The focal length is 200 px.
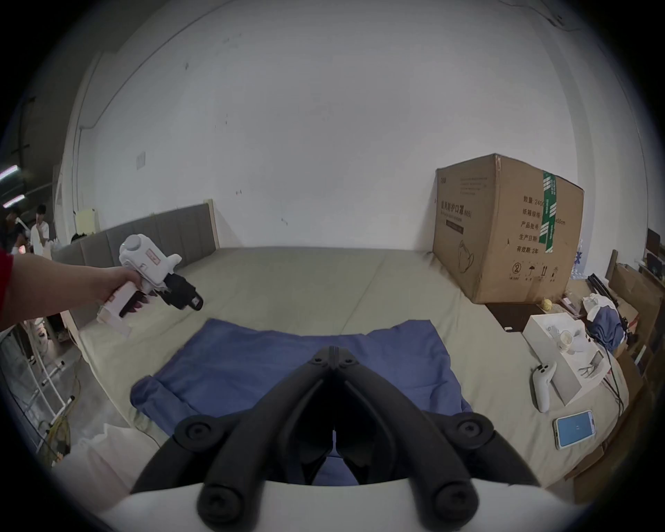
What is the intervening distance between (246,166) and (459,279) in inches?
53.94

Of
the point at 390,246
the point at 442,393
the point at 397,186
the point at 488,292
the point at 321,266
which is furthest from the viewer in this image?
the point at 390,246

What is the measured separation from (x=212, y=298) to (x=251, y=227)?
75.7 cm

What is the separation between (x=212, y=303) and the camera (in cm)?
60.7

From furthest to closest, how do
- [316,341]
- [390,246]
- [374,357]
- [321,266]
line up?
1. [390,246]
2. [321,266]
3. [316,341]
4. [374,357]

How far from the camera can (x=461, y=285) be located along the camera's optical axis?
66.9 cm

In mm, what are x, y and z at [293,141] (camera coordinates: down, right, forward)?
(-755, -235, 1028)

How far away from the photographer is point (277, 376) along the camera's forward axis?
34.2 cm

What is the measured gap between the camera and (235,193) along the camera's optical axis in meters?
1.204

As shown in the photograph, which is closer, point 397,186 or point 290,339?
point 290,339

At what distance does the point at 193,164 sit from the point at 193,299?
1.392m

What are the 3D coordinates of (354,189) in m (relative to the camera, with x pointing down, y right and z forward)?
(-0.447, 0.129, 1.081)

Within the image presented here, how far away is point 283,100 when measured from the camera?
3.038ft

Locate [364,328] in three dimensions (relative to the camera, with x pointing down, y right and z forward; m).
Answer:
(0.159, 0.084, 0.488)

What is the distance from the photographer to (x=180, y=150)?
1123mm

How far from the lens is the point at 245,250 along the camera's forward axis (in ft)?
4.070

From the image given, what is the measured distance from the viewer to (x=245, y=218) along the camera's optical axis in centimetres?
126.4

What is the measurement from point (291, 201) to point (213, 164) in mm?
697

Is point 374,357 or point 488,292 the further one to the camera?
point 488,292

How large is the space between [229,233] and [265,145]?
0.674m

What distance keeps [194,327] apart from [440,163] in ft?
4.506

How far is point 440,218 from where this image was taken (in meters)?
0.951

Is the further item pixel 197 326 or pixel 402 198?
pixel 402 198
